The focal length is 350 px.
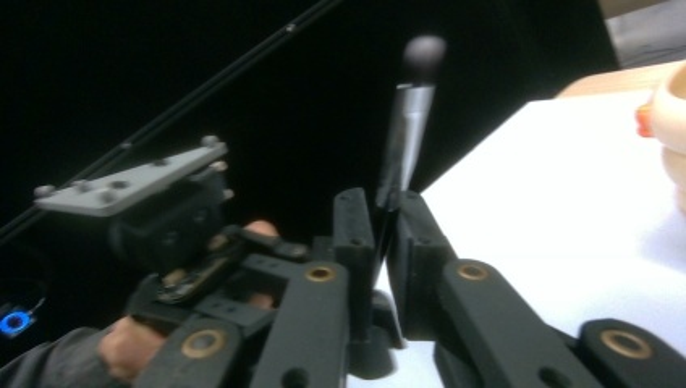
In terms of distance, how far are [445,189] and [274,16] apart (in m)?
0.64

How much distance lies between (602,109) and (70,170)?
100.8 cm

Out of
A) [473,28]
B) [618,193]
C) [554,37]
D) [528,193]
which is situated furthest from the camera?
[554,37]

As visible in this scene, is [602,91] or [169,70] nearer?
[602,91]

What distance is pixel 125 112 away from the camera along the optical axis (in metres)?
0.80

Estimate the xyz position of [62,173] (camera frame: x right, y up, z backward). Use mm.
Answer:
(-640, 45, -797)

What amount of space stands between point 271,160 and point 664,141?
77.1 centimetres

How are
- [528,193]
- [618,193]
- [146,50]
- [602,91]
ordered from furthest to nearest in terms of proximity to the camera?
[146,50]
[602,91]
[528,193]
[618,193]

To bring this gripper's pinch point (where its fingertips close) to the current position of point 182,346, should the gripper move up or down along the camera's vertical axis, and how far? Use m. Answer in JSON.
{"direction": "down", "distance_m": 0.018}

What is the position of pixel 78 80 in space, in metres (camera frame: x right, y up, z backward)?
(-0.586, 0.253, -0.774)

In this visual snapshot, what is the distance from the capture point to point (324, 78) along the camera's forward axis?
0.89 meters

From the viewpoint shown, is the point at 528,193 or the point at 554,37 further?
the point at 554,37

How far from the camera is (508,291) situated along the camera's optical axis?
2.53 inches

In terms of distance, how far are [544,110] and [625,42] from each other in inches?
88.80

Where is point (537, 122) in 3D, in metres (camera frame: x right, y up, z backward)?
(0.266, 0.098, -0.476)

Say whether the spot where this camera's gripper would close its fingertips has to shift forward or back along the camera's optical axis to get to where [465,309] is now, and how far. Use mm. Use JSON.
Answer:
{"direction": "back", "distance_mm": 52}

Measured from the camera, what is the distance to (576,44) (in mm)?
1176

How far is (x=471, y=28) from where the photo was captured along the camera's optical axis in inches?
42.58

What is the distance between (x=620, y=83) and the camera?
0.47 meters

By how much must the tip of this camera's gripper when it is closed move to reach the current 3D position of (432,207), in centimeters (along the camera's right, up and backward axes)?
(10.9, -1.2, -34.6)

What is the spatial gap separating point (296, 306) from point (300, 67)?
87.4 centimetres

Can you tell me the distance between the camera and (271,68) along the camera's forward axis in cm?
84.6

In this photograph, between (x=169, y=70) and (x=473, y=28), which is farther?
(x=473, y=28)

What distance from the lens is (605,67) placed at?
118.5 centimetres

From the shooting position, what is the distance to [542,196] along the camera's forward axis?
34.9cm

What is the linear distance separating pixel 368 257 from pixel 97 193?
0.14 m

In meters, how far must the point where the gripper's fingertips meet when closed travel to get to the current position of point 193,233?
0.11
